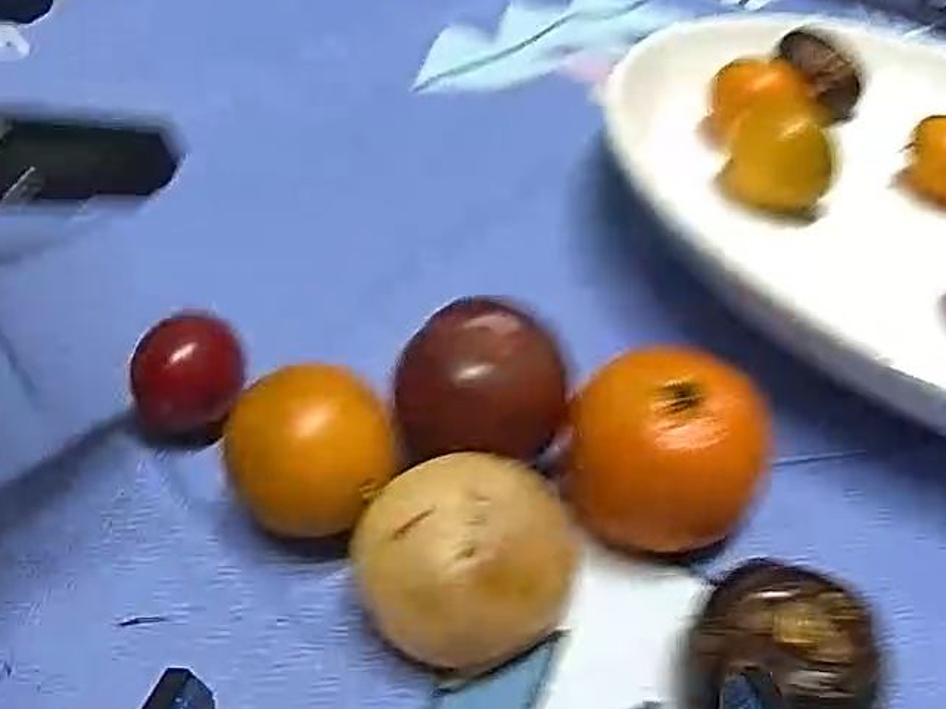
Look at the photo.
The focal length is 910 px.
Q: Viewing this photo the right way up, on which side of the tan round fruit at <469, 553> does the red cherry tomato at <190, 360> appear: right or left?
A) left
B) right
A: A) left
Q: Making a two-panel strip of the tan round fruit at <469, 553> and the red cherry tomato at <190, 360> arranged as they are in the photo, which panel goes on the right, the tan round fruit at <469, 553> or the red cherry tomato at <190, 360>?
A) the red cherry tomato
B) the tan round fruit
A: B) the tan round fruit
